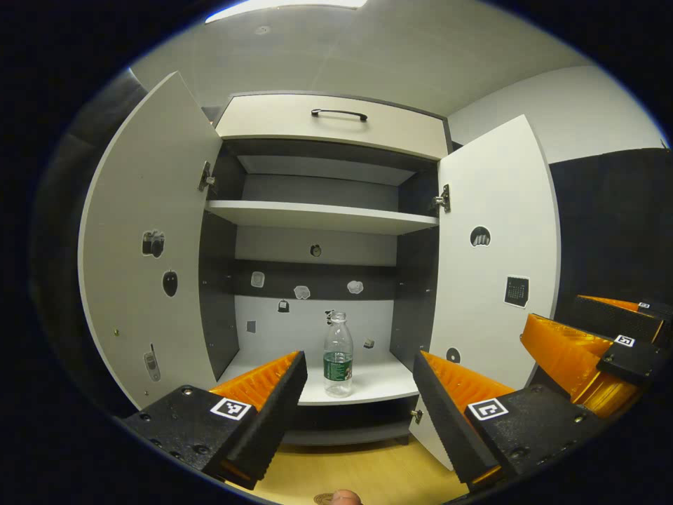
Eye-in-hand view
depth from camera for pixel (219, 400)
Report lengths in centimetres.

approx. 7.0 cm

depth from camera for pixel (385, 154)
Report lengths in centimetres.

approx. 42.7 cm

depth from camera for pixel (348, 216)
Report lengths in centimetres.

approx. 42.9 cm

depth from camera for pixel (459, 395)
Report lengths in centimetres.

approx. 7.5 cm

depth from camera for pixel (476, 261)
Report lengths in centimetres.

approx. 30.4 cm

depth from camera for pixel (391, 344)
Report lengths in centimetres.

approx. 64.6 cm

